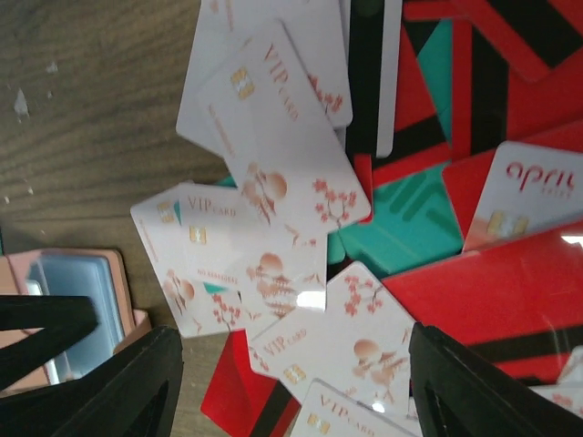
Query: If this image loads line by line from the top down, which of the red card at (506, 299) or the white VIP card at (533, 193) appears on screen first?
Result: The white VIP card.
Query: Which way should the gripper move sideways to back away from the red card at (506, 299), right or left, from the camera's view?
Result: Left.
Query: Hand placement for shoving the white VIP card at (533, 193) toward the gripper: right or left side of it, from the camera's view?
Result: Right.
